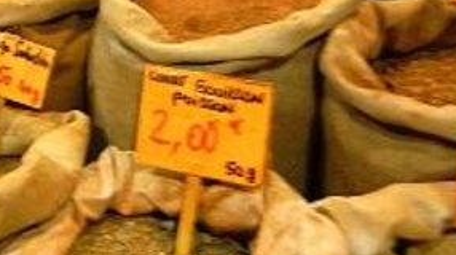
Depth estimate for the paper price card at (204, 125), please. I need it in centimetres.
150.4 cm
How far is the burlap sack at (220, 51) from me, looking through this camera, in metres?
1.594 m
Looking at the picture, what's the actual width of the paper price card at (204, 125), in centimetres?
16.0 cm
